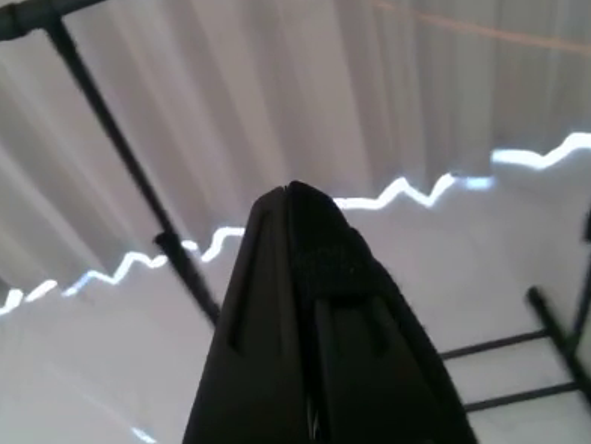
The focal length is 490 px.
Q1. Say the depth of point [535, 3]. [feet] Number only.
A1. 4.2

Q2. Say the depth of point [495, 254]. [feet] Number only.
A2. 4.9

Q3. Say the depth of point [106, 313]. [feet] Number only.
A3. 5.3

Q4. Say the depth of point [493, 17]. [feet] Number only.
A4. 4.1

